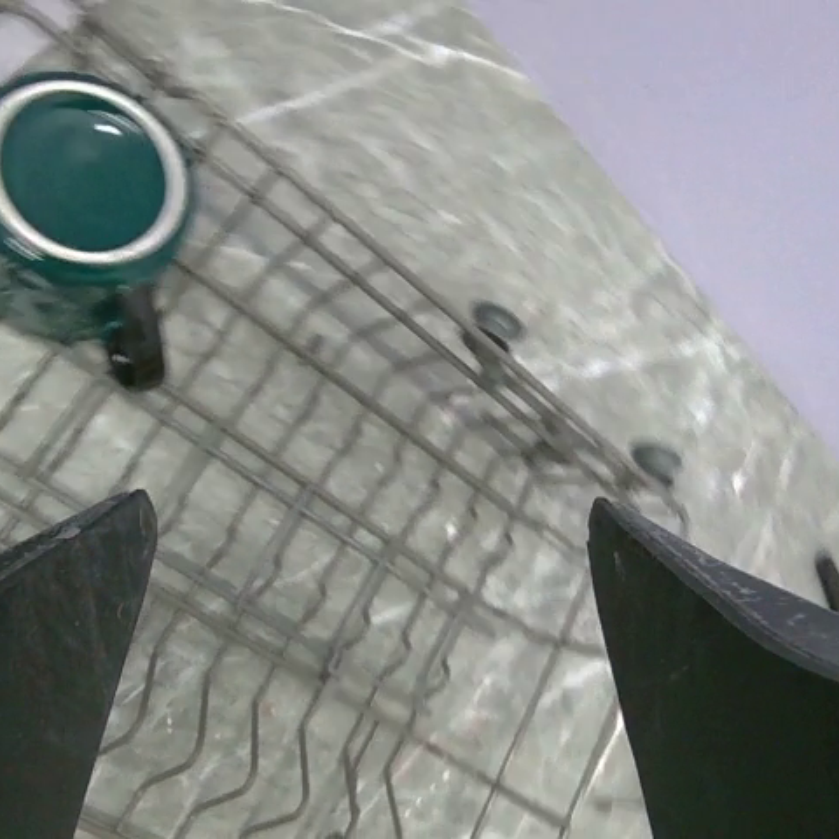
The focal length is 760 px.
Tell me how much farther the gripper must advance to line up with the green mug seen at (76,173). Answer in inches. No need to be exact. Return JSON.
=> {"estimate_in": 6}
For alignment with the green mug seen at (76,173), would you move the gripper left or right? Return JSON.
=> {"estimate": "left"}
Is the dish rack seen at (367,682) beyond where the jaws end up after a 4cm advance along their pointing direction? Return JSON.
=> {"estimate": true}
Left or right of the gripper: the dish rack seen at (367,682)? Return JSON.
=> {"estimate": "left"}
